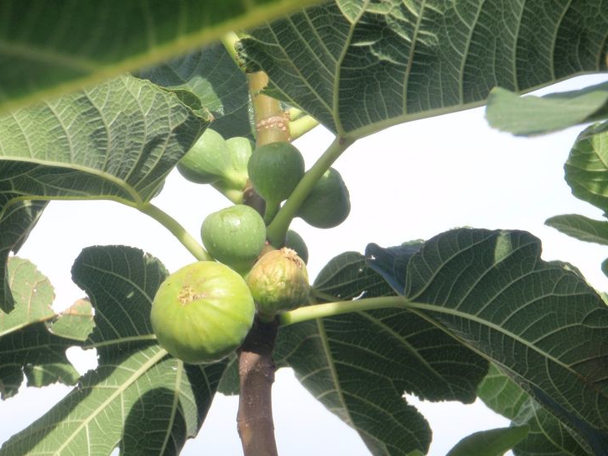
1. Range to the spot at (599,65)?
a) 49.0 cm b) 14.2 cm c) 32.4 cm d) 21.5 cm
a)
2. Range to the unripe fig located at (202,312)?
a) 76.3 cm b) 51.0 cm
b)
3. Range to the leaf located at (376,363)?
a) 34.0 cm b) 18.2 cm c) 63.5 cm d) 9.8 cm
c)
